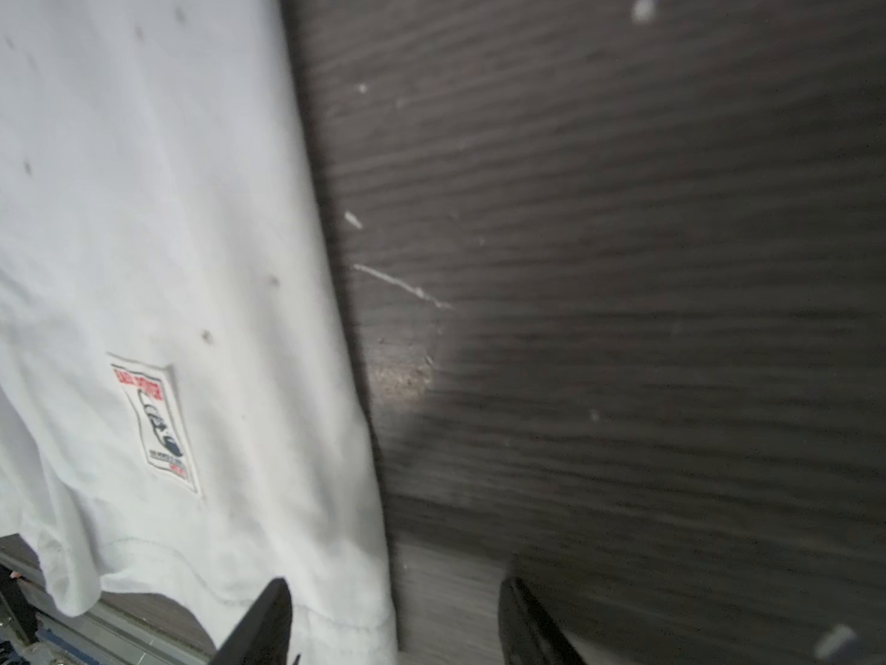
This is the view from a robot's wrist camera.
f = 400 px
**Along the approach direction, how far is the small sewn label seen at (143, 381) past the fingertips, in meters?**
0.035 m

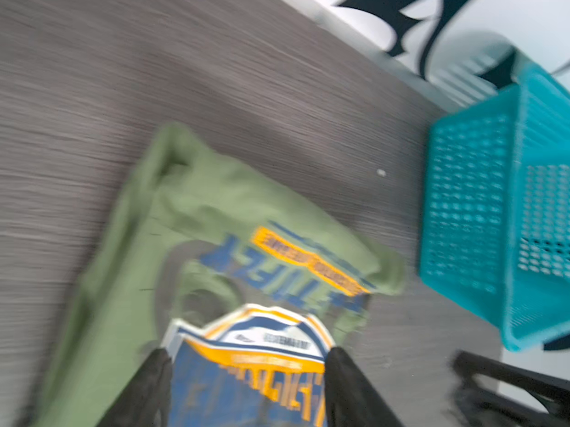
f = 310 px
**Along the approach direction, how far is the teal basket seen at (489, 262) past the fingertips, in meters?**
0.179 m

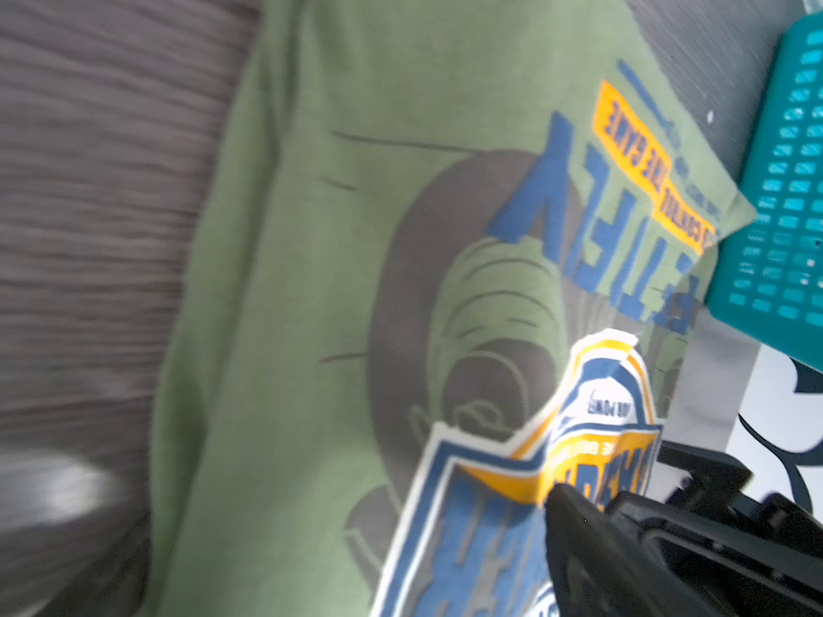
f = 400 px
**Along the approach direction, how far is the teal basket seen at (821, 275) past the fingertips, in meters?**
0.152 m

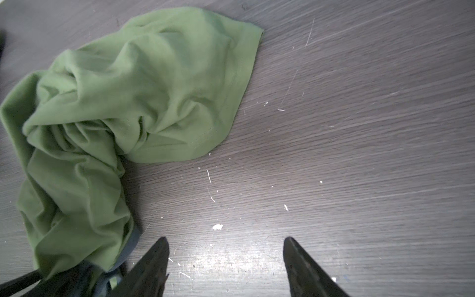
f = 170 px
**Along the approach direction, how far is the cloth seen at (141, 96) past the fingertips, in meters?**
0.116 m

